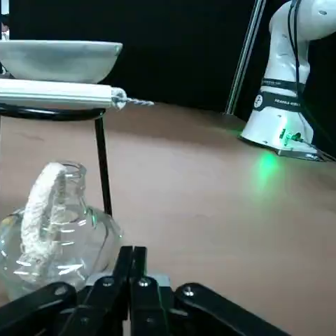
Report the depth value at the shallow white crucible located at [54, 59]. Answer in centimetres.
11.7

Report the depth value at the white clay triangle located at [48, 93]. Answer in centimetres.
12.1

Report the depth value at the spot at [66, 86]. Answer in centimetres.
12.5

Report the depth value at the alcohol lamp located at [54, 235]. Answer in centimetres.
14.2

